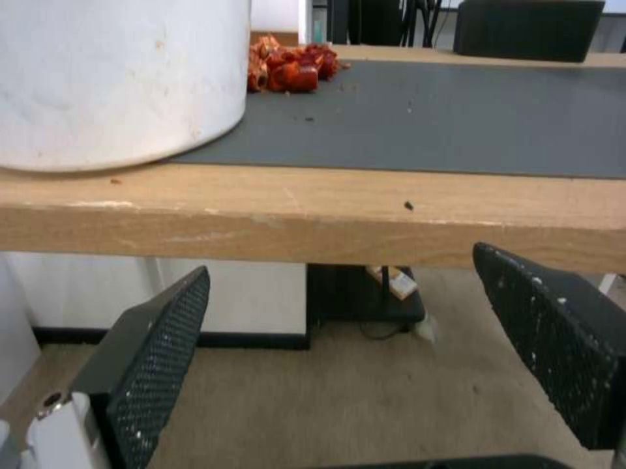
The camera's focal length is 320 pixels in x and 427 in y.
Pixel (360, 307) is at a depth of 46.6 in.
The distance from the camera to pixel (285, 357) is 43.0 in.
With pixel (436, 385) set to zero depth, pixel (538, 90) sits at -25.2 in.
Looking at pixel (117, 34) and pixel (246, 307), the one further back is pixel (246, 307).
